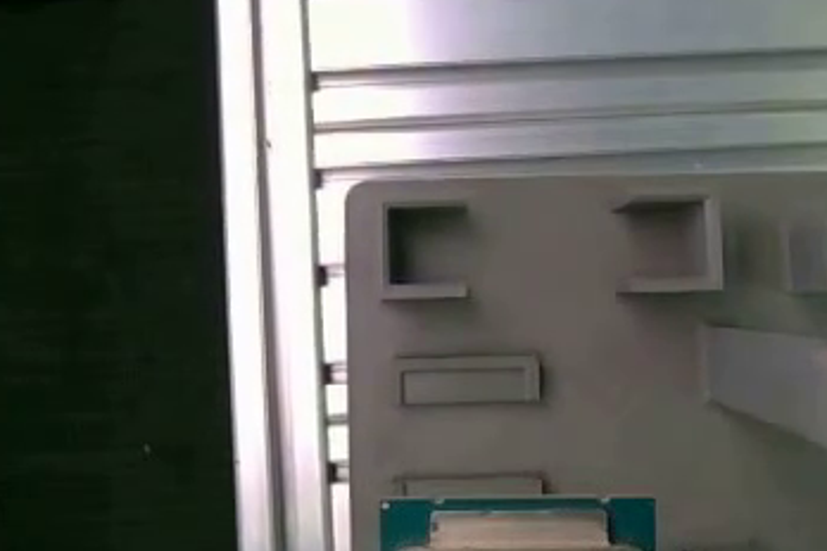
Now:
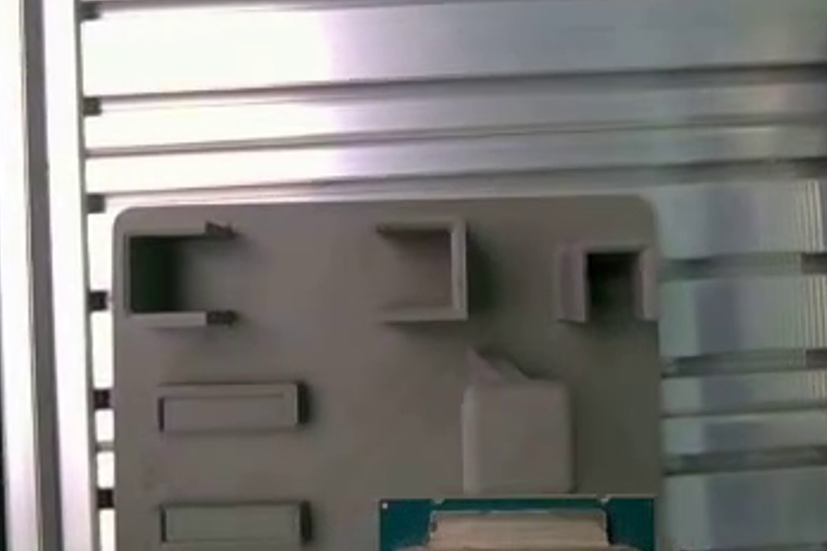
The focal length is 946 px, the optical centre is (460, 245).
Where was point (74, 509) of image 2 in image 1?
[306, 483]
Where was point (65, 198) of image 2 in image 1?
[290, 173]
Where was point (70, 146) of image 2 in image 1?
[296, 121]
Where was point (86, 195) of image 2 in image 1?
[313, 170]
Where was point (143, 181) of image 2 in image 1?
[371, 156]
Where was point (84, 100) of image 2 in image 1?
[311, 76]
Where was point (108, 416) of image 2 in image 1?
[340, 390]
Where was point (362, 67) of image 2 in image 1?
[582, 44]
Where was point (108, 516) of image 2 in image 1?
[340, 490]
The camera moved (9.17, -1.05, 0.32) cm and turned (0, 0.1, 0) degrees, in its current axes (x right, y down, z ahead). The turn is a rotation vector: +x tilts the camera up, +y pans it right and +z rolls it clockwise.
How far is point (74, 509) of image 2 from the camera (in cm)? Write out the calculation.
In image 1: (306, 483)
Lens distortion: small
Without the rotation = (306, 483) rotated by (0, -0.1, 0) degrees = (304, 483)
Shift in x = 304 - 74 = 230 px
Pixels from centre = 304 - 460 = -156 px
Depth = (focal length * move right - pixels from centre * move ahead) / shift = (946 * 9.17 - (-156) * 0.32) / 230 = (8674.82 - (-49.92)) / 230 = 8724.74 / 230 = 37.9 cm
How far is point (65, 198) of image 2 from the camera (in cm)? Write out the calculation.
In image 1: (290, 173)
Lens distortion: small
Without the rotation = (290, 173) rotated by (0, -0.1, 0) degrees = (288, 173)
Shift in x = 288 - 65 = 223 px
Pixels from centre = 288 - 460 = -172 px
Depth = (focal length * move right - pixels from centre * move ahead) / shift = (946 * 9.17 - (-172) * 0.32) / 223 = (8674.82 - (-55.04)) / 223 = 8729.86 / 223 = 39.1 cm
